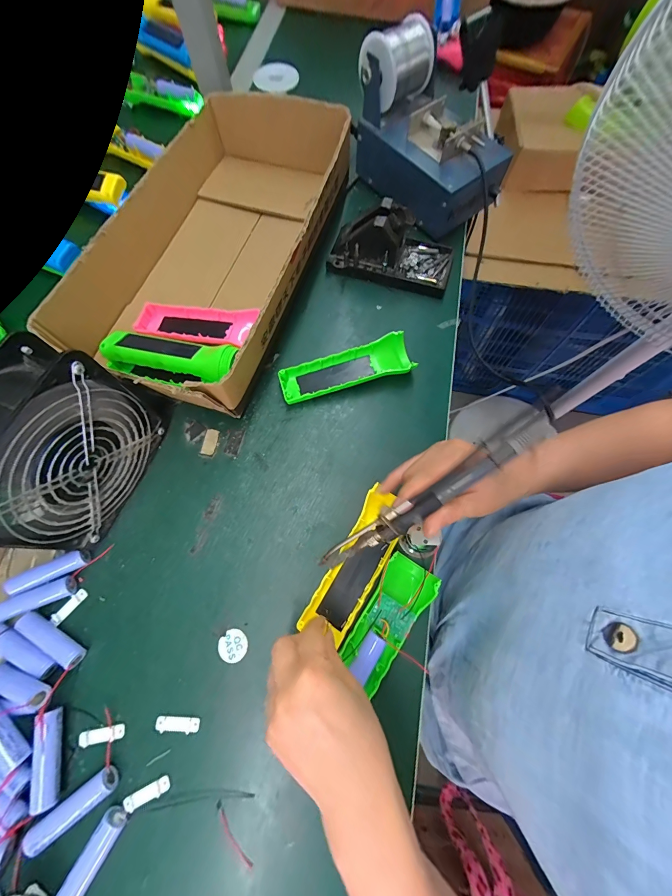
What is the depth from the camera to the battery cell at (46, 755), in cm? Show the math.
Edge pixels: (50, 710), (43, 814)
Actual span parallel to the image plane ≈ 8.6 cm
Span in the image = √((50 - 43)² + (814 - 710)²) = 104 px
Focal length ≈ 330 px
Distance from the camera = focal length · actual span / span in the image = 330 · 8.6 / 104 = 27.3 cm
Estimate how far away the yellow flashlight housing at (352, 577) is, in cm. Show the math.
Edge pixels: (378, 484), (299, 630)
Actual span parallel to the image plane ≈ 15.8 cm
Span in the image = √((378 - 299)² + (630 - 484)²) = 166 px
Distance from the camera = focal length · actual span / span in the image = 330 · 15.8 / 166 = 31.4 cm
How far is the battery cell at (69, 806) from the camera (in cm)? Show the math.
Edge pixels: (21, 852), (118, 772)
Actual span parallel to the image plane ≈ 10.0 cm
Span in the image = √((118 - 21)² + (852 - 772)²) = 126 px
Distance from the camera = focal length · actual span / span in the image = 330 · 10.0 / 126 = 26.2 cm
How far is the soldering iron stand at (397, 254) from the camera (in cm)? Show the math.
Edge pixels: (338, 233), (452, 261)
Actual span parallel to the image plane ≈ 14.9 cm
Span in the image = √((452 - 338)² + (261 - 233)²) = 117 px
Distance from the camera = focal length · actual span / span in the image = 330 · 14.9 / 117 = 42.0 cm
